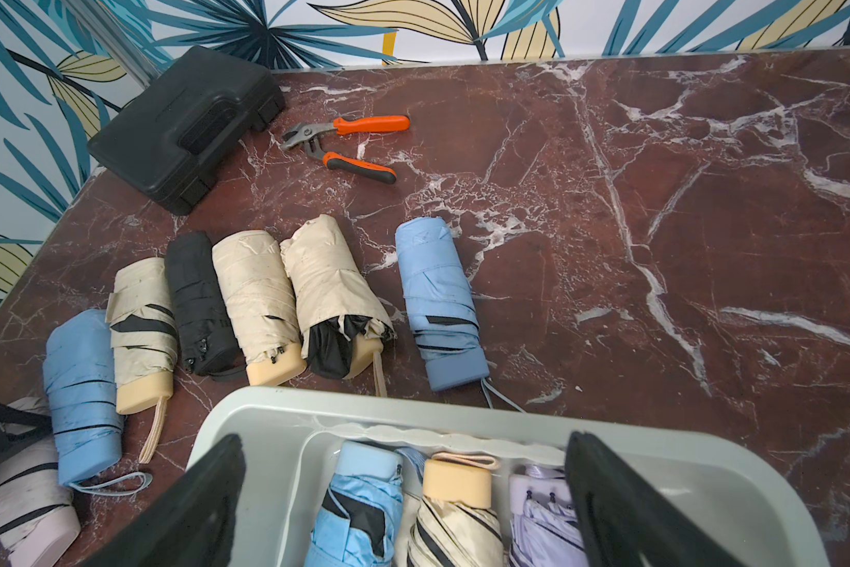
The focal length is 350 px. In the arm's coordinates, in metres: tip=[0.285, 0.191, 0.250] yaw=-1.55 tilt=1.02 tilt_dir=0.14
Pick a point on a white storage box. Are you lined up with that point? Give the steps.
White storage box: pixel (294, 408)
Going straight down, the gripper lands at: (456, 470)
Offset right in the picture: about -0.081 m
Offset up in the picture: about 0.026 m
Picture right, in the arm's axes = (cos(yaw), sin(yaw)) = (cos(-1.55), sin(-1.55)) = (0.021, -1.000)
Picture up, in the arm's axes = (-sin(yaw), cos(yaw)) = (1.000, 0.021)
Move = offset right * picture right + offset up * picture up = -0.081 * (0.021, -1.000) + 0.026 * (1.000, 0.021) = (0.024, 0.082) m
Target = tip + move = (0.285, 0.191) + (0.024, 0.082) = (0.309, 0.273) m
Length of the move = sqrt(0.024^2 + 0.082^2) = 0.085 m
Lined up (within 0.02 m)? 0.085 >= 0.02, so no
